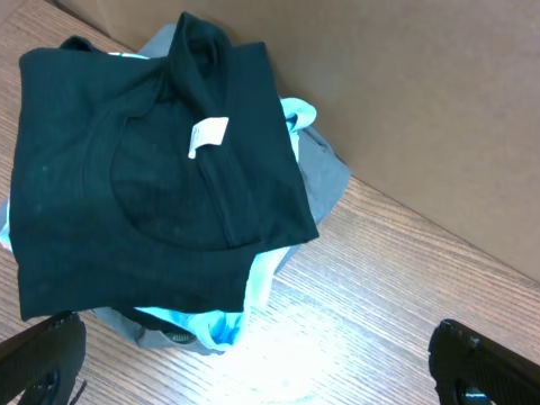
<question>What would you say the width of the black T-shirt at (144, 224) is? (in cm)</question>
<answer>21</answer>
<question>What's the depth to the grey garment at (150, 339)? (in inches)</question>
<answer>12</answer>
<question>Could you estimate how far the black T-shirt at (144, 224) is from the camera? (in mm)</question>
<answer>259</answer>
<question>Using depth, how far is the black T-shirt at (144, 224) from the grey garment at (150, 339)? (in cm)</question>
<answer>12</answer>
